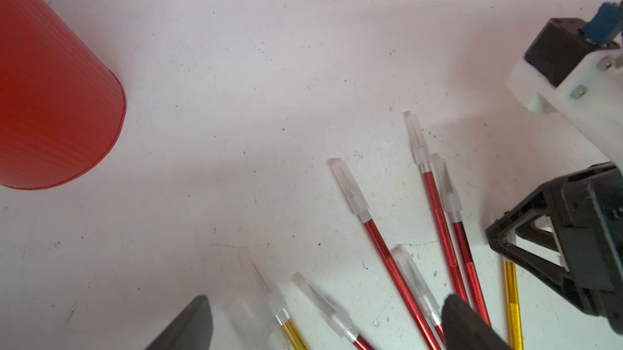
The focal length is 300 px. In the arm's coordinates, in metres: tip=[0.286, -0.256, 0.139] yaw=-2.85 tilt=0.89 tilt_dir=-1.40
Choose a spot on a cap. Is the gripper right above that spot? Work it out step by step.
Cap: at (338, 318)
Going straight down, the gripper lands at: (300, 297)
Gap right in the image ≈ 0.025 m
Gap up in the image ≈ -0.012 m
Image right, in the arm's axes = (cos(yaw), sin(yaw)) = (cos(-2.85), sin(-2.85)) = (-0.958, -0.287)
Image up, in the arm's axes = (-sin(yaw), cos(yaw)) = (0.287, -0.958)
Move = gap right * image right + gap up * image up = 0.025 * (-0.958, -0.287) + (-0.012) * (0.287, -0.958) = (-0.027, 0.004) m
New position = tip + move = (0.286, -0.256) + (-0.027, 0.004) = (0.259, -0.252) m
Distance to move = sqrt((-0.027)^2 + 0.004^2) = 0.027 m
Lined up (within 0.02 m)? 0.027 >= 0.02, so no
